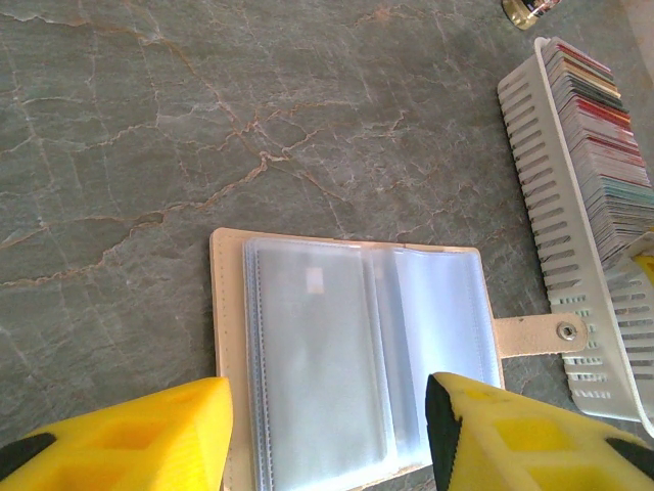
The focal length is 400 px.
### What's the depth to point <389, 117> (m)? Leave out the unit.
0.237

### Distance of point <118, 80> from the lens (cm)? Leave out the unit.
15.4

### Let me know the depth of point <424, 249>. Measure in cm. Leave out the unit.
21.7

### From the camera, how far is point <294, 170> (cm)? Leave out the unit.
18.9

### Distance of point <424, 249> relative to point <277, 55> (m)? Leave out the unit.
0.126

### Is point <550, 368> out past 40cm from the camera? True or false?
false

